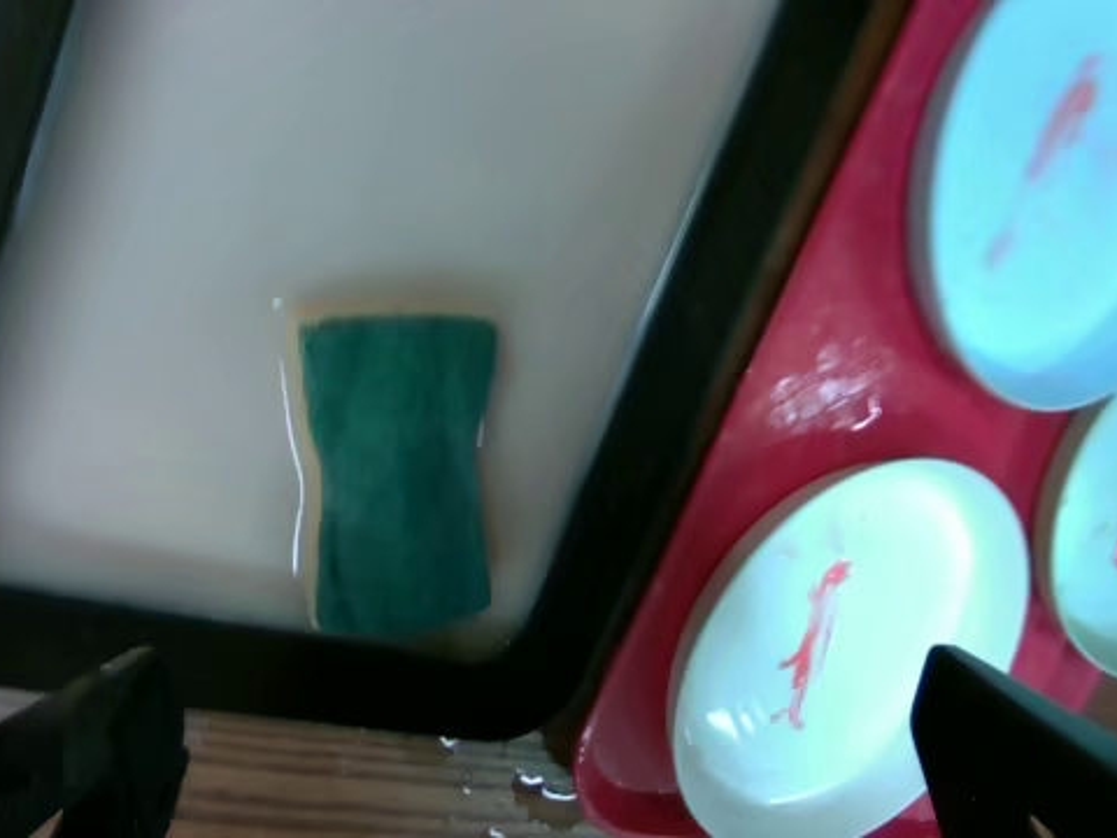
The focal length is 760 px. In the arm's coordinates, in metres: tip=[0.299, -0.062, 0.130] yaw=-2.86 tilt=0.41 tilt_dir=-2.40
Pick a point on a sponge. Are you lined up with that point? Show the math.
Sponge: at (399, 473)
Going straight down, the gripper lands at: (370, 418)
Offset right in the picture: about 0.007 m
Offset up in the picture: about -0.018 m
Picture right, in the arm's axes = (cos(yaw), sin(yaw)) = (cos(-2.86), sin(-2.86)) = (-0.961, -0.278)
Picture up, in the arm's axes = (-sin(yaw), cos(yaw)) = (0.278, -0.961)
Move = offset right * picture right + offset up * picture up = 0.007 * (-0.961, -0.278) + (-0.018) * (0.278, -0.961) = (-0.012, 0.015) m
Goal = tip + move = (0.299, -0.062) + (-0.012, 0.015) = (0.287, -0.047) m
Distance to move = sqrt((-0.012)^2 + 0.015^2) = 0.019 m
Lined up (within 0.02 m)? 0.019 < 0.02, so yes
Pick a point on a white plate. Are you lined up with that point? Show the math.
White plate: at (852, 652)
Going straight down, the gripper lands at: (370, 418)
Offset right in the picture: about 0.204 m
Offset up in the picture: about -0.130 m
Picture right, in the arm's axes = (cos(yaw), sin(yaw)) = (cos(-2.86), sin(-2.86)) = (-0.961, -0.278)
Picture up, in the arm's axes = (-sin(yaw), cos(yaw)) = (0.278, -0.961)
Move = offset right * picture right + offset up * picture up = 0.204 * (-0.961, -0.278) + (-0.130) * (0.278, -0.961) = (-0.232, 0.068) m
Goal = tip + move = (0.299, -0.062) + (-0.232, 0.068) = (0.067, 0.006) m
Distance to move = sqrt((-0.232)^2 + 0.068^2) = 0.242 m
Lined up (within 0.02 m)? 0.242 >= 0.02, so no
